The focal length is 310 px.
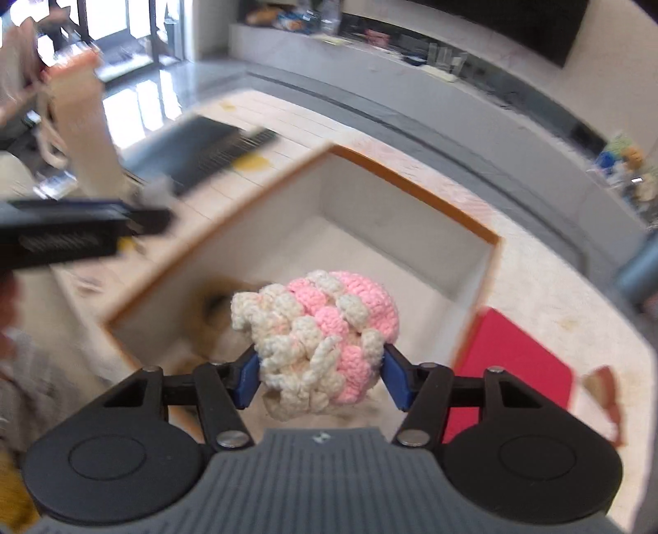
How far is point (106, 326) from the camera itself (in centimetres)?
18.3

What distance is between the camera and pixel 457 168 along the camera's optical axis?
132.7cm

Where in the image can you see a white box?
(403, 214)

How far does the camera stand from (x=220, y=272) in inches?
11.37

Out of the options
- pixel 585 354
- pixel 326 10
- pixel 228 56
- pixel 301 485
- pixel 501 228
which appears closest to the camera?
pixel 301 485

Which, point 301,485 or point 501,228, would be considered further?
point 501,228

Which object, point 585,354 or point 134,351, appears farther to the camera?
point 585,354

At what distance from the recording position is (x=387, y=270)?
371 mm

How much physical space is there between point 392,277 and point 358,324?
0.259m

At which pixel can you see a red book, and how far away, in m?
[518,357], 0.198 m

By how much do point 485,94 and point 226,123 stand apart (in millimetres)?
1463

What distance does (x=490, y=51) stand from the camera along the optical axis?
3.793 feet

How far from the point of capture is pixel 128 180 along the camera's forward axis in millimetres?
408

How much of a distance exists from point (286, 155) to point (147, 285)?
0.373 meters

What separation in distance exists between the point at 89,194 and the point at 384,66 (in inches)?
64.57

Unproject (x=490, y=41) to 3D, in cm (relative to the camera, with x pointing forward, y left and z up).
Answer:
(110.9, -88.7, 126.3)

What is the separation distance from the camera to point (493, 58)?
1.176 metres

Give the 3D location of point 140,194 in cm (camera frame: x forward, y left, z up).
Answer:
(36.9, 26.0, 11.6)

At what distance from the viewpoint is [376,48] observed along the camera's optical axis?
4.836 ft
